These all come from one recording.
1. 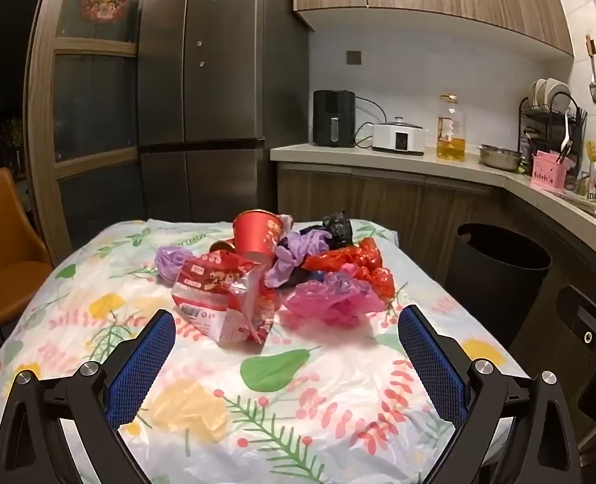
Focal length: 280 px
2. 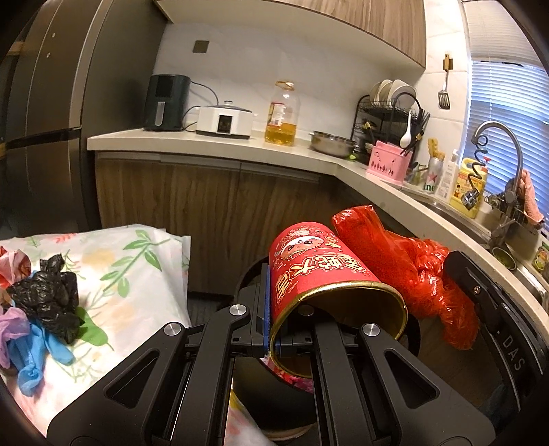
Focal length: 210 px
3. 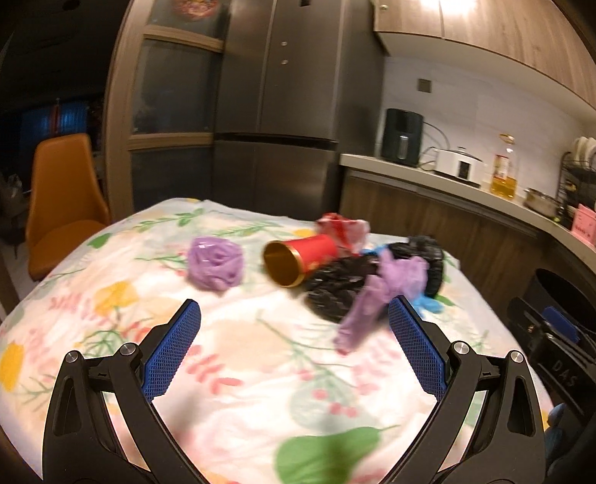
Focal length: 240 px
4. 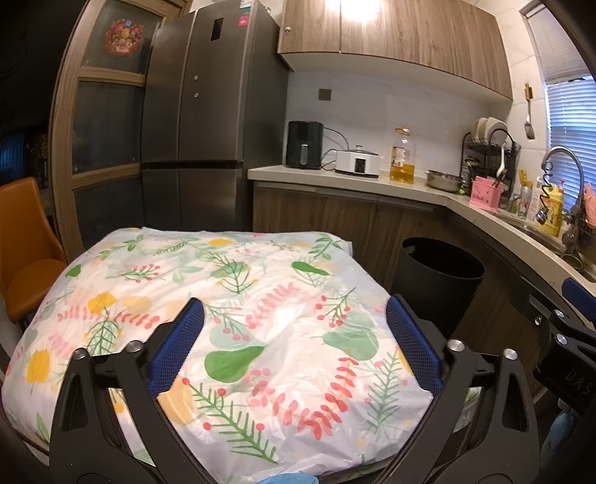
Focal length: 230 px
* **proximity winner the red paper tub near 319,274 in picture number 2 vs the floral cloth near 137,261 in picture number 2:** the red paper tub
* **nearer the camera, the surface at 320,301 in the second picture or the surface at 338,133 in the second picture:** the surface at 320,301 in the second picture
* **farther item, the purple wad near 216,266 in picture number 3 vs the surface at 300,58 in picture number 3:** the surface at 300,58 in picture number 3
